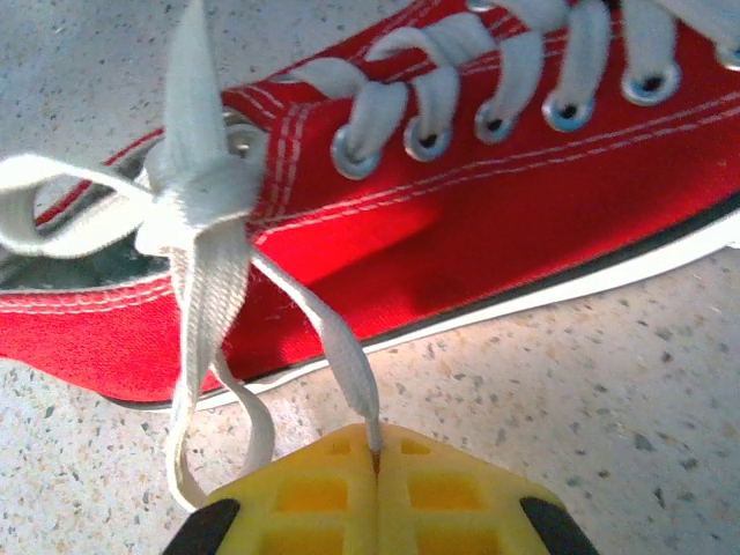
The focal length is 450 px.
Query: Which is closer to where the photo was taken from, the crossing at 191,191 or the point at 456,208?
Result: The crossing at 191,191 is nearer the lens.
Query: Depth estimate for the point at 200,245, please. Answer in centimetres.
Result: 7.0 centimetres.
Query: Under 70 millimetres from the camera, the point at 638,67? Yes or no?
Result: No
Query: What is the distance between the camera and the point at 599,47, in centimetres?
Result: 8.5 centimetres from the camera.
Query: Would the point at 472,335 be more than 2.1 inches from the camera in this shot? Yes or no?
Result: Yes
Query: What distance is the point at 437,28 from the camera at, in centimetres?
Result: Somewhere near 8.9 centimetres.
